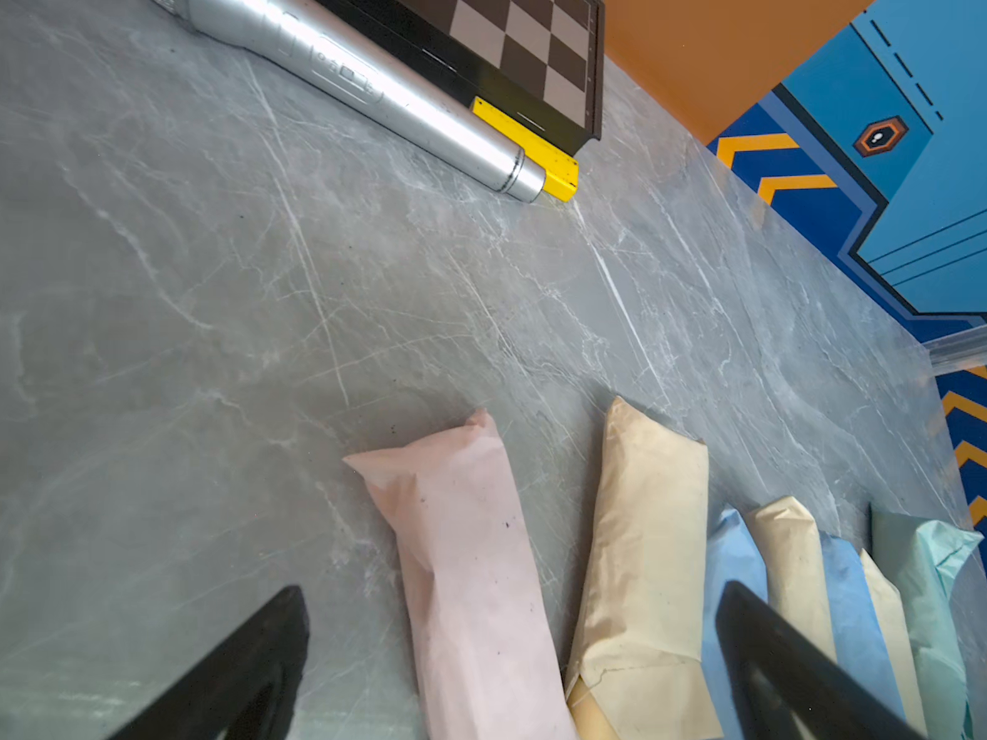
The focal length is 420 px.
If the picture were gradually cropped from its right side, which of the silver metal cylinder at pixel [293, 32] or the yellow block at pixel [559, 165] would survive longer?
A. the silver metal cylinder
B. the yellow block
A. the silver metal cylinder
If a fog effect that thickens with distance were added to this image, which of the yellow block at pixel [559, 165] or the silver metal cylinder at pixel [293, 32] would stay more clearly visible?
A. the yellow block
B. the silver metal cylinder
B. the silver metal cylinder
If a robot that mixes up left and right were told to grab the one on the right in this view, which of the yellow block at pixel [559, 165] or the silver metal cylinder at pixel [293, 32] would it grab?
A. the silver metal cylinder
B. the yellow block
A. the silver metal cylinder
